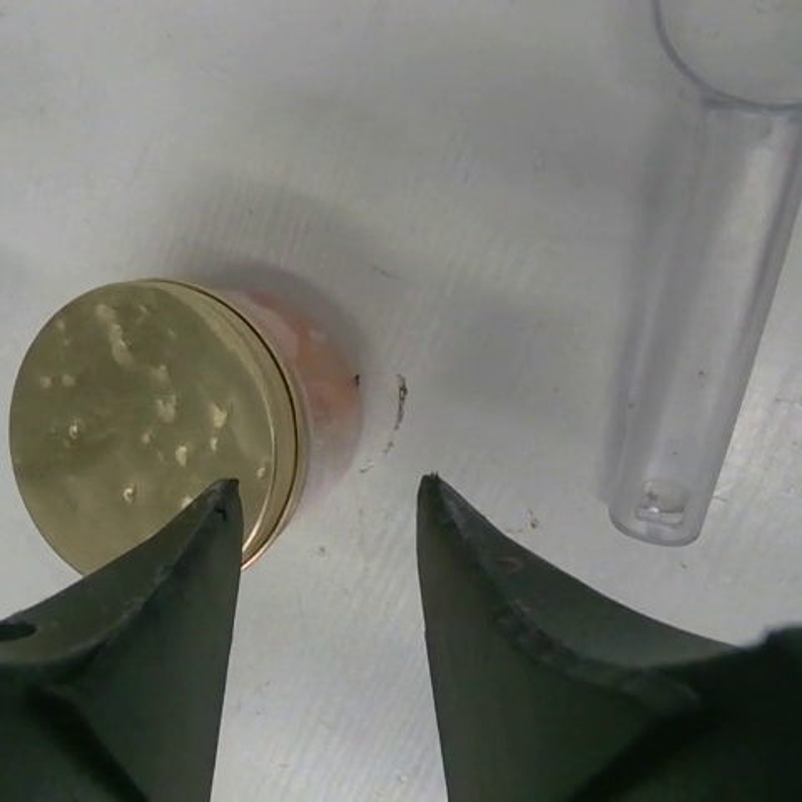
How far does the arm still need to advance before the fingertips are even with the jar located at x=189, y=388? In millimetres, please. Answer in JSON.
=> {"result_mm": 35}
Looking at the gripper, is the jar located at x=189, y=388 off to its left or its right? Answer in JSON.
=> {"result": "left"}
